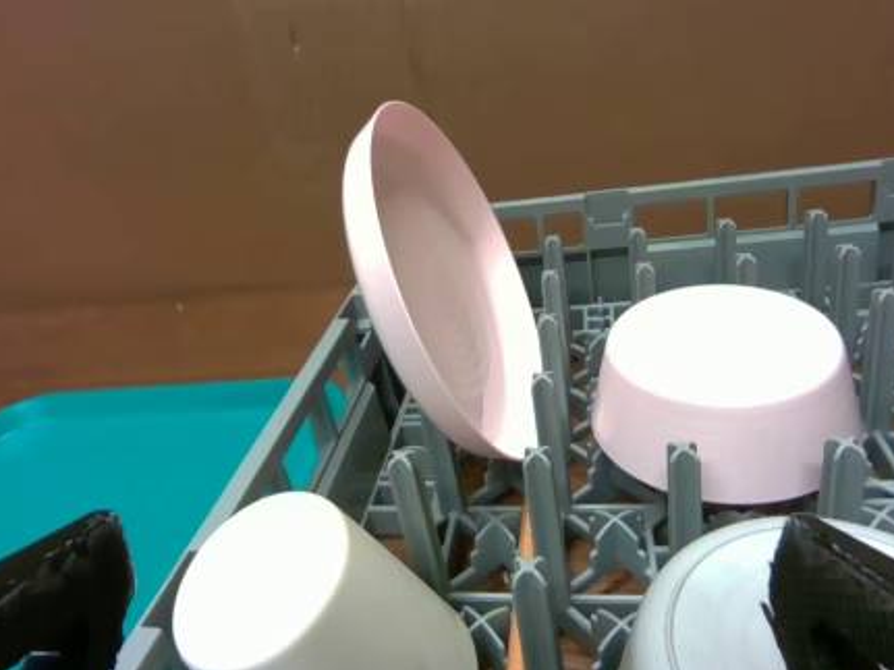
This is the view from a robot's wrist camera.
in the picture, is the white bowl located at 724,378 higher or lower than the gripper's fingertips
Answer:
higher
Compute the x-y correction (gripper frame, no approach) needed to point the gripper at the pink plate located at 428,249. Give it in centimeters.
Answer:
left: 1.2 cm, then down: 5.0 cm
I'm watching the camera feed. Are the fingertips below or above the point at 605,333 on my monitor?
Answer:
below
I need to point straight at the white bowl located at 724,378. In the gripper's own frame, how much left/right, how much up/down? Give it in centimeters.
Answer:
right: 10.7 cm, then down: 6.5 cm
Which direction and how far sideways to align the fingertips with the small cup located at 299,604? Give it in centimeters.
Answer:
left: 3.9 cm
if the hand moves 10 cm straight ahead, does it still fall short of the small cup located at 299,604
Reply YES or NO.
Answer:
NO
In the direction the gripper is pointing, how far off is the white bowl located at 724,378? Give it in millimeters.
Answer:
156 mm
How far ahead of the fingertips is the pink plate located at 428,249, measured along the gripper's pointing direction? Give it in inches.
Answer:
10.2 in
